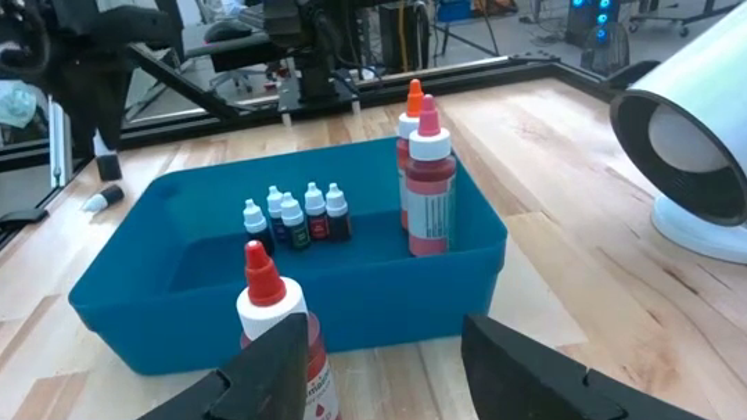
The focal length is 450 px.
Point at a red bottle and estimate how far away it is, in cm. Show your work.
Position in the image: (431, 165)
Edge pixels: (406, 176), (455, 176)
Size in pixels = 455 − 406 = 49 px
True size ≈ 3.3 cm
Distance from the camera = focal length × true size / size in pixels = 450 × 3.3 / 49 = 30.3 cm
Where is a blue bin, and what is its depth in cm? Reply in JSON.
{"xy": [379, 312], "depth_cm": 25.9}
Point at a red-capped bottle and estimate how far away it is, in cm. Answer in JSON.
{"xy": [272, 298], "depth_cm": 17.6}
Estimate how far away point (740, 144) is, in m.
0.237
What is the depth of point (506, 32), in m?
3.607
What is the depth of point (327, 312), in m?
0.255
